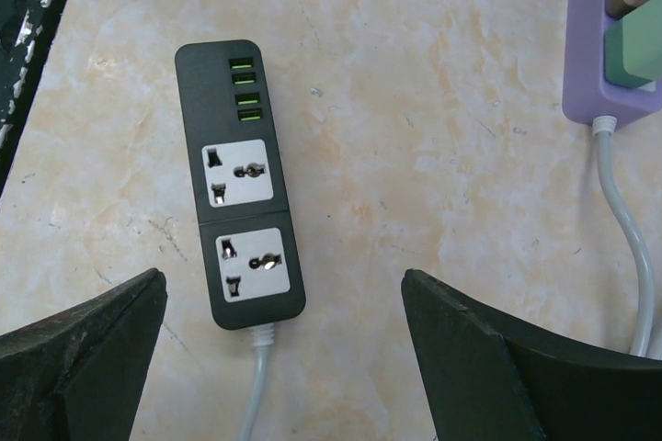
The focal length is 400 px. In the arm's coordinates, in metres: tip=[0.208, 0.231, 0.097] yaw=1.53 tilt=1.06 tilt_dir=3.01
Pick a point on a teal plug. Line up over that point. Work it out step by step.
Teal plug: pixel (647, 36)
Going straight down, the gripper lands at: (269, 282)
Gap right in the picture ≈ 0.215 m
Gap up in the picture ≈ 0.144 m
Picture right, in the arm's axes = (cos(yaw), sin(yaw)) = (cos(1.53), sin(1.53)) = (0.041, 0.999)
Picture up, in the arm's axes = (-sin(yaw), cos(yaw)) = (-0.999, 0.041)
Move = gap right × picture right + gap up × picture up = 0.215 × (0.041, 0.999) + 0.144 × (-0.999, 0.041) = (-0.135, 0.221) m
Target = tip + move = (0.208, 0.231) + (-0.135, 0.221) = (0.073, 0.452) m
Length of the move = √((-0.135)² + 0.221²) = 0.259 m
Already lined up (within 0.02 m)? 0.259 ≥ 0.02, so no
